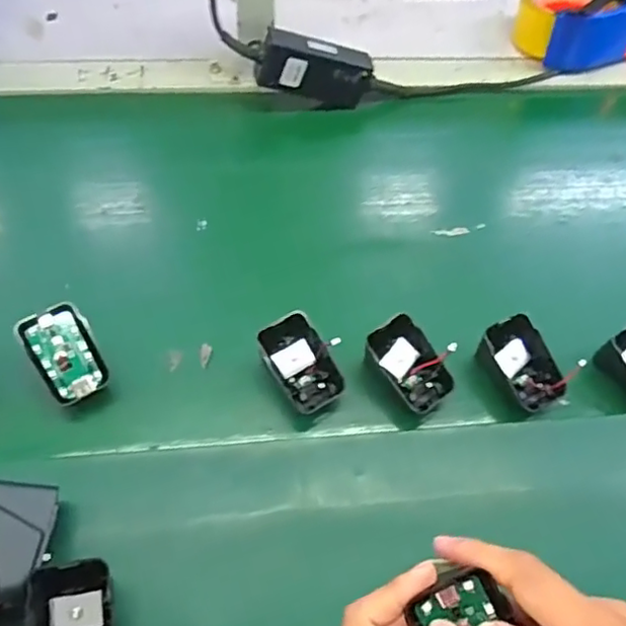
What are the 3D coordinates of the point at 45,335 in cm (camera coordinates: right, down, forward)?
(-19.2, 1.6, 44.3)

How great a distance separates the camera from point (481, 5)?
0.823 meters

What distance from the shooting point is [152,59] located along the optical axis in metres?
0.682

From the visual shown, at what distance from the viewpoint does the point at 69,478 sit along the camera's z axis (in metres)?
0.412

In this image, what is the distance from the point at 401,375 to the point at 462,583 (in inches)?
7.56

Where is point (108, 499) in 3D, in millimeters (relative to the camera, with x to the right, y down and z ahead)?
(-132, 121, 401)

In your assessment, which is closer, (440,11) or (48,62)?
(48,62)

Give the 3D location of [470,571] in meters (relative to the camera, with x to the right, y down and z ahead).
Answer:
(0.072, 0.118, 0.283)

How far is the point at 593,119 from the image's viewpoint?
2.479 feet

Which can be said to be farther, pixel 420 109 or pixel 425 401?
pixel 420 109

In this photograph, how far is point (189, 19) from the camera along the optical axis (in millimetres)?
722

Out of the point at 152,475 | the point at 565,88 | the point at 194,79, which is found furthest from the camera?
the point at 565,88

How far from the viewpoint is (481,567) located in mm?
283

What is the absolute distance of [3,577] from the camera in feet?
1.105

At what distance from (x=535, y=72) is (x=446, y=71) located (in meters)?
0.107

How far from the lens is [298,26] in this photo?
744mm

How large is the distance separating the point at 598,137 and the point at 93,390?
660mm

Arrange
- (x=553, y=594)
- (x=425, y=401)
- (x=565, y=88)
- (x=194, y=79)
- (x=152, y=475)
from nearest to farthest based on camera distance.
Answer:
(x=553, y=594) → (x=152, y=475) → (x=425, y=401) → (x=194, y=79) → (x=565, y=88)

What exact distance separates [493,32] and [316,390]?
55.3 cm

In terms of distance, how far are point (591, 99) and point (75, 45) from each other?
607 millimetres

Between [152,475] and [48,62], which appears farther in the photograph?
[48,62]

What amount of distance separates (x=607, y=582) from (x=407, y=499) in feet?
0.438

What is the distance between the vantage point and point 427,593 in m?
0.282
